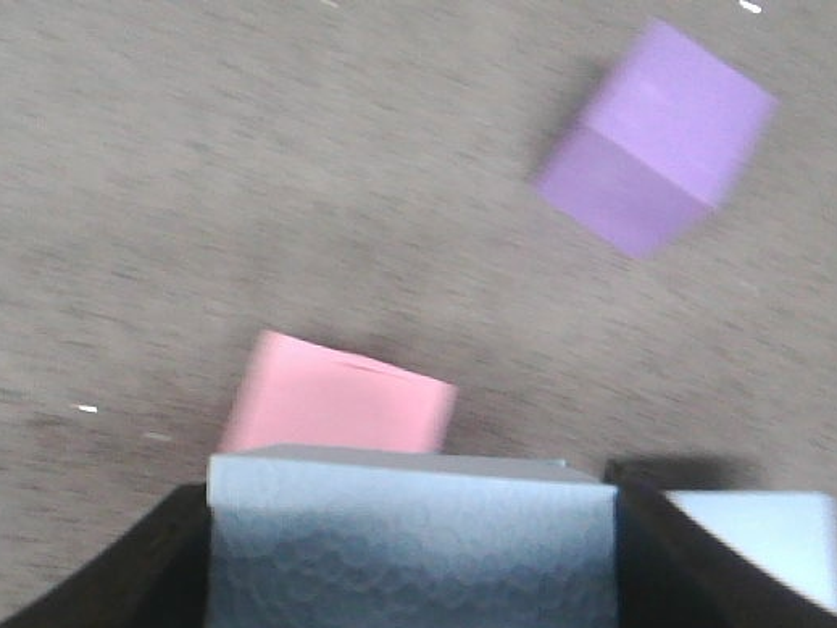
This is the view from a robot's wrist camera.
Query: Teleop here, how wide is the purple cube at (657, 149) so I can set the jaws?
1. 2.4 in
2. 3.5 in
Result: 1
